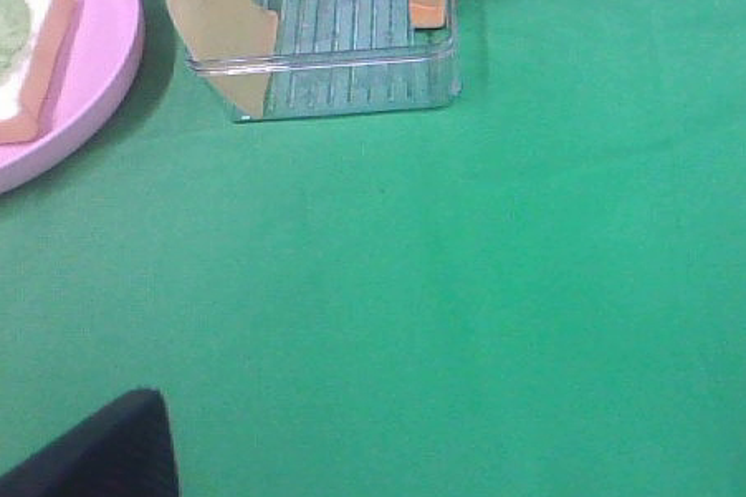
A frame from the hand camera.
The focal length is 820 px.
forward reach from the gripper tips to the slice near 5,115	31 centimeters
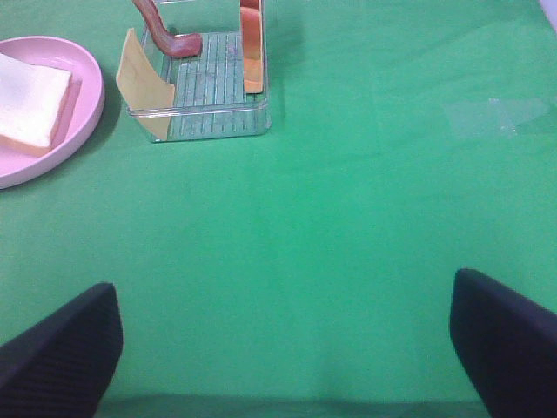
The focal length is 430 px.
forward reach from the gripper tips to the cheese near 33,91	37 centimeters
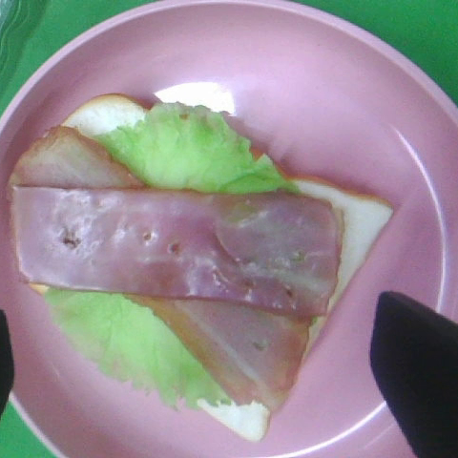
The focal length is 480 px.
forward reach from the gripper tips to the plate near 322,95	9 centimeters
